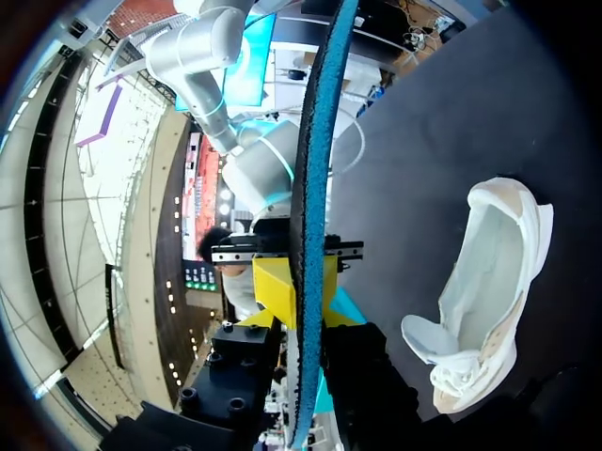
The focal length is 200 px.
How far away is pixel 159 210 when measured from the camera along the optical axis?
4.967 metres

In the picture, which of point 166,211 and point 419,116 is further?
point 166,211

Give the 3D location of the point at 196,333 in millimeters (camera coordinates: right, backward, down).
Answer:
(-3936, -6119, 3927)

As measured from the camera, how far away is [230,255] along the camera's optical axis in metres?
0.166

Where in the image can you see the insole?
(315, 141)

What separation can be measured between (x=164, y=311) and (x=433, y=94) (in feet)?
23.665

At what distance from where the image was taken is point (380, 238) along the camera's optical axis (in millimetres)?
481

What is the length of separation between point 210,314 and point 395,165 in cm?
762.5

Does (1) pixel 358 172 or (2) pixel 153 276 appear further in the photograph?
(2) pixel 153 276

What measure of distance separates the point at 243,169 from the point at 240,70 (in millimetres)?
1240

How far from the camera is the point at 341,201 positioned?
2.640ft

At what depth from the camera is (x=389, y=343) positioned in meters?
0.366

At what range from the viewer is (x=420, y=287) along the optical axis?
0.307m

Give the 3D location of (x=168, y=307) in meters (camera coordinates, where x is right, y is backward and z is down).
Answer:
(-4.337, -5.216, 2.578)

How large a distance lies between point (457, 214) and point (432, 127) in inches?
6.80

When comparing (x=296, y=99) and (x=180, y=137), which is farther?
(x=180, y=137)

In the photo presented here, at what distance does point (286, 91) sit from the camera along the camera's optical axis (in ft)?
10.600

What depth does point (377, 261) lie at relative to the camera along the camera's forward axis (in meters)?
0.485
